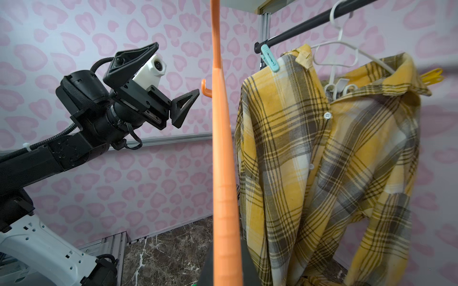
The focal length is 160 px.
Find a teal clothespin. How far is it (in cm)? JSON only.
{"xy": [269, 59], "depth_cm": 30.6}
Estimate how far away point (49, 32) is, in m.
0.51
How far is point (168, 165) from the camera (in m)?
0.76
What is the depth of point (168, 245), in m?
0.66
